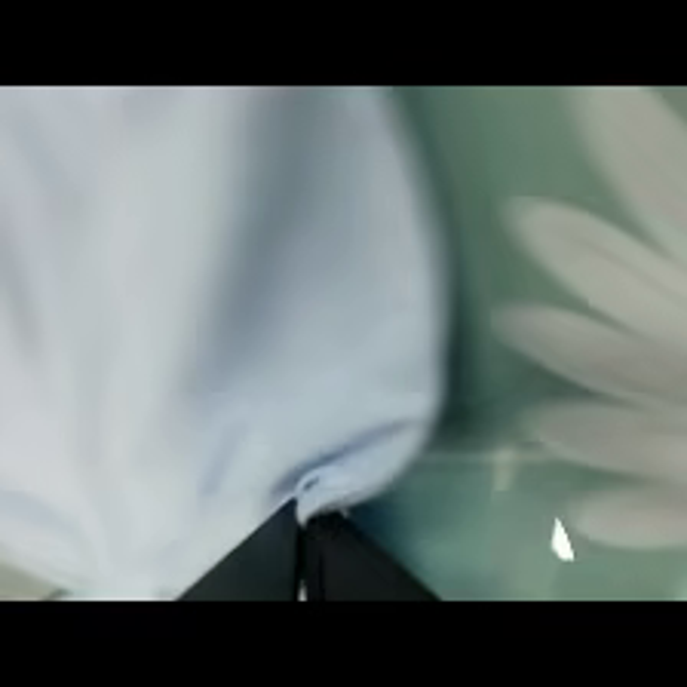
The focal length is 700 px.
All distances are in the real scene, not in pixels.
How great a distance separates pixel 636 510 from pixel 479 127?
7.7 cm

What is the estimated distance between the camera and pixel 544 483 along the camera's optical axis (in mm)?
145

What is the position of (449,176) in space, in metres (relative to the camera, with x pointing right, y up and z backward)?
(0.027, 0.037, -0.125)

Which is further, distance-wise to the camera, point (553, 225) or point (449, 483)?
point (449, 483)

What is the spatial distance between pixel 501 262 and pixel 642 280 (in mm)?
24

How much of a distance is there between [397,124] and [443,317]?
0.125ft

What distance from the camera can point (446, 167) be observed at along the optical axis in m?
0.124

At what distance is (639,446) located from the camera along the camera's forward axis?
12.6 cm

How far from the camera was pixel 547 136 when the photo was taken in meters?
0.107

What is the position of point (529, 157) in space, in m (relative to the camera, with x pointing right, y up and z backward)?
(0.036, 0.035, -0.111)

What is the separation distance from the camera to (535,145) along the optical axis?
109 mm

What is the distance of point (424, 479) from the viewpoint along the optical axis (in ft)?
0.546

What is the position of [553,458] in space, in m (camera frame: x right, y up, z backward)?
(0.051, -0.015, -0.141)

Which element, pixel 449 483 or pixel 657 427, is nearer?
pixel 657 427

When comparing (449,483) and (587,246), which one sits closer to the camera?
(587,246)

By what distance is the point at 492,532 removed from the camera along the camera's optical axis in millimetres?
162

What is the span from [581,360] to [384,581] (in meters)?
0.056

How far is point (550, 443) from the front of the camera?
139 millimetres

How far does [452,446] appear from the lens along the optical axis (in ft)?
0.513

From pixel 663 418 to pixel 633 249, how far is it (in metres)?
0.031

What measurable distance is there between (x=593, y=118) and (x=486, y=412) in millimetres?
63
